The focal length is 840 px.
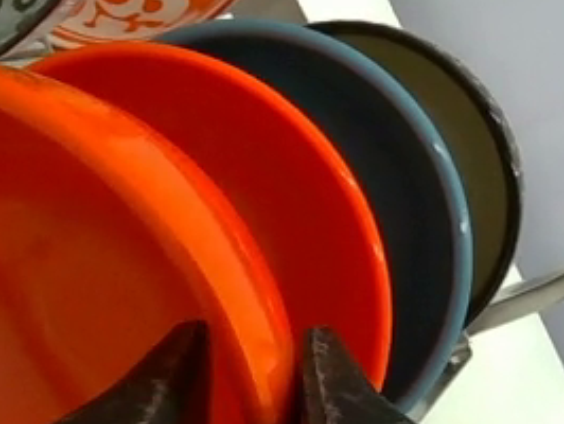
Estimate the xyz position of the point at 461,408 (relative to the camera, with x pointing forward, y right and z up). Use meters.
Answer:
(0.465, 0.101, -0.111)

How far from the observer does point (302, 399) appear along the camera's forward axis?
0.12m

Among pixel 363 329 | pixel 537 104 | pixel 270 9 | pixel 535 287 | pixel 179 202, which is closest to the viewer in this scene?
pixel 179 202

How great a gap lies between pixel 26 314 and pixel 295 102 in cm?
8.7

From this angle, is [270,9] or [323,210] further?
[270,9]

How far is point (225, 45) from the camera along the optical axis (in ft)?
0.68

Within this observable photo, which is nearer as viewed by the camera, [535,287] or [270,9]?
[535,287]

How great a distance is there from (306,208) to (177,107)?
35mm

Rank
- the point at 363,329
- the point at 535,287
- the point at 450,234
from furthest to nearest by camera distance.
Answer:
the point at 535,287, the point at 450,234, the point at 363,329

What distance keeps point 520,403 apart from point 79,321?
423mm

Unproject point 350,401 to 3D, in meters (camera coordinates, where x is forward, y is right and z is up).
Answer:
(0.105, 0.009, -0.024)

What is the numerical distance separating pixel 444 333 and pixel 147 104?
8.8 cm

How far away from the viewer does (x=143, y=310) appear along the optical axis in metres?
0.16

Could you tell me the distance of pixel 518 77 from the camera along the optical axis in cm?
63.6

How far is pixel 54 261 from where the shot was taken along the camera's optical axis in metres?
0.16

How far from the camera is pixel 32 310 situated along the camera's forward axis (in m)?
0.16

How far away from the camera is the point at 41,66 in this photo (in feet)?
0.58

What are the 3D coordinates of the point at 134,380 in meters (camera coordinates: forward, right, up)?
(0.114, -0.020, -0.023)

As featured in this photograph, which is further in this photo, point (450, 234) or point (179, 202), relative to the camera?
point (450, 234)

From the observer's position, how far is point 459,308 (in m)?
0.20

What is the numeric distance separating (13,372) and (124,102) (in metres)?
0.06

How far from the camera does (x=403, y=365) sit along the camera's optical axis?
205 millimetres

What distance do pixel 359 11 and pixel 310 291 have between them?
0.43 m
